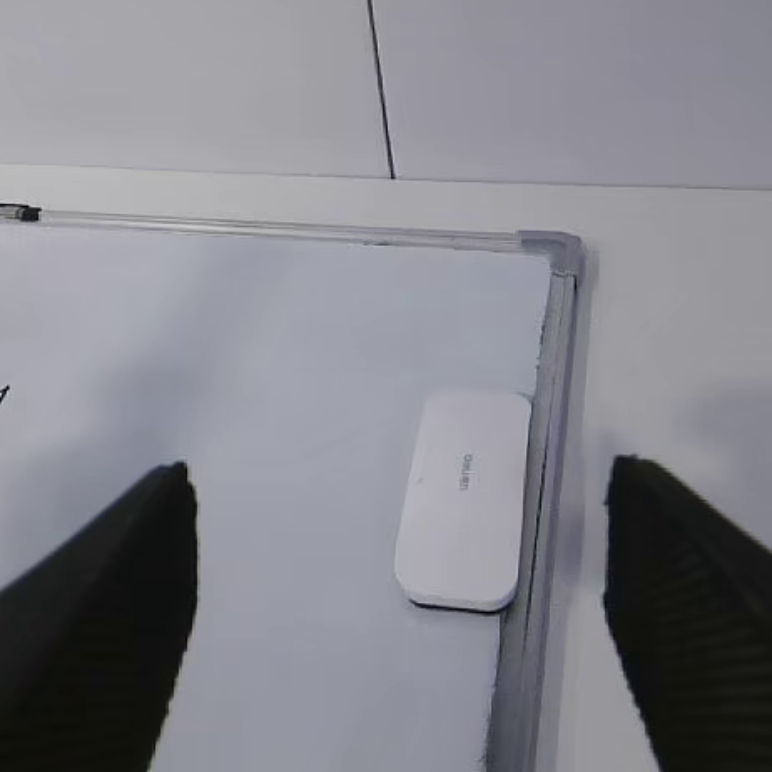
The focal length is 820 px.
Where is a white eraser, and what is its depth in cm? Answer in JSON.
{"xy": [462, 517], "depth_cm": 41.2}
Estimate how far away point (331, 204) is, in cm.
68.5
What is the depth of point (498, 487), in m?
0.423
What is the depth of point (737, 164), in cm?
63.1
